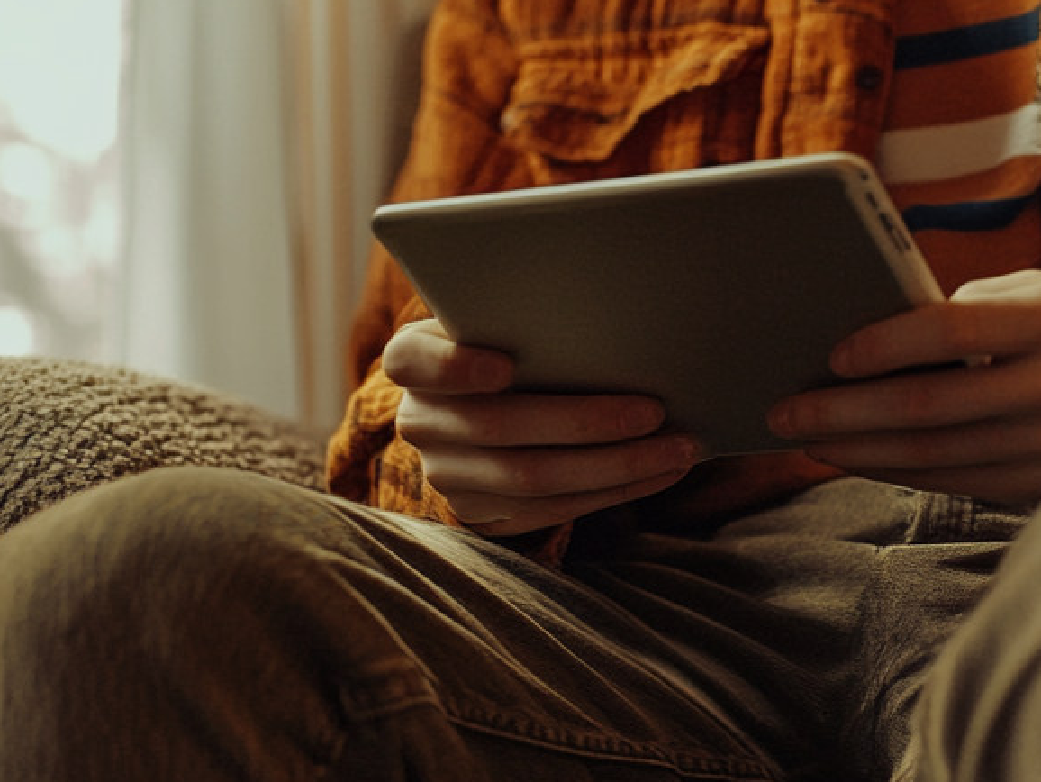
Q1. Report the depth value at the chair armrest at (36, 447). Answer in millimetres. A rough figure will do. Digits only.
A1. 952

Q2. Compute the real length of the tablet at (672, 283). Answer in millimetres. A rough figure will do. Digits only.
A2. 205

Q3. What is the direct line distance between the tablet at (672, 283) and the chair armrest at (36, 447) in millimetres? A rough figure will do. Digits only.
A3. 373

Q4. From the camera, how far is the tablet at (672, 283) in millimetres? A rough figure will do. Digits only.
A4. 762

